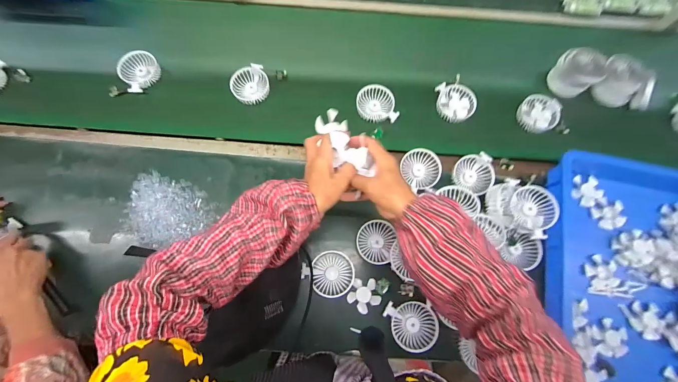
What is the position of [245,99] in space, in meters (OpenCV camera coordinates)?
(-0.224, -0.220, 0.696)

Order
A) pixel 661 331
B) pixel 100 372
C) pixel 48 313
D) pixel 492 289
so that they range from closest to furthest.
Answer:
1. pixel 100 372
2. pixel 492 289
3. pixel 48 313
4. pixel 661 331

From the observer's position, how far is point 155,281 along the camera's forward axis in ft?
0.951

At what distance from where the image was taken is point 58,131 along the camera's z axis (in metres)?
0.661

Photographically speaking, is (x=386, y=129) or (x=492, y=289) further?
(x=386, y=129)

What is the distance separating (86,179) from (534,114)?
1.044 m

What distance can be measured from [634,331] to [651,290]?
0.091 metres

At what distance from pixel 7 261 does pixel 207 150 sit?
384mm

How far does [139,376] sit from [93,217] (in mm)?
527

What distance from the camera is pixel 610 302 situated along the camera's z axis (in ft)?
1.885

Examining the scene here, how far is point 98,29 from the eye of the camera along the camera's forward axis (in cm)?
92.4

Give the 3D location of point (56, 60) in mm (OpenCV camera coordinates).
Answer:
(-866, -400, 890)

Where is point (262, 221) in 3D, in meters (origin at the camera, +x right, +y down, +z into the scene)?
(-0.094, 0.038, 0.357)

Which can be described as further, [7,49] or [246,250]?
[7,49]

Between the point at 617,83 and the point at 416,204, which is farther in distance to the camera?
the point at 617,83

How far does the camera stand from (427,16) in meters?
0.715

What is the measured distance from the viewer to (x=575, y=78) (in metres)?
0.685

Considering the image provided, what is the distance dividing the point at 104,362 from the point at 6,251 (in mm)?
456

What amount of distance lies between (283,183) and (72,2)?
103.7 cm

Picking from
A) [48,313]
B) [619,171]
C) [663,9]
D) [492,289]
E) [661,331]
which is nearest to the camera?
[492,289]

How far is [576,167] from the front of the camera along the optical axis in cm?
64.7

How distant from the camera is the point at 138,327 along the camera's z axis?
0.906 feet

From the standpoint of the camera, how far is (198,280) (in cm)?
32.3
